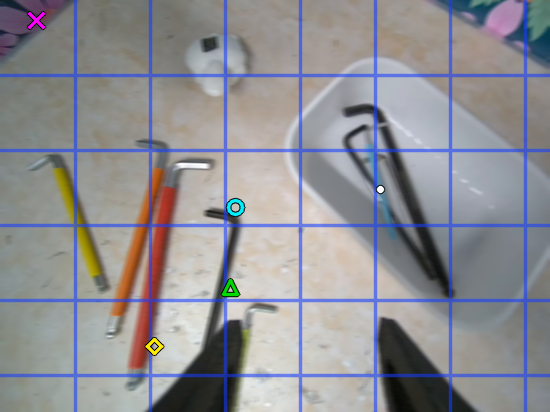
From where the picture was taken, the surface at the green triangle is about 265 millimeters away.
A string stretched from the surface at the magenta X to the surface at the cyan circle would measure 411 millimeters.
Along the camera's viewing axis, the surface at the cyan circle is 282 millimeters out.
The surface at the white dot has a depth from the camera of 250 millimeters.
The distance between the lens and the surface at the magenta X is 377 millimeters.
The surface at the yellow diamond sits 263 millimeters from the camera.
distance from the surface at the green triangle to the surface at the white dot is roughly 197 millimeters
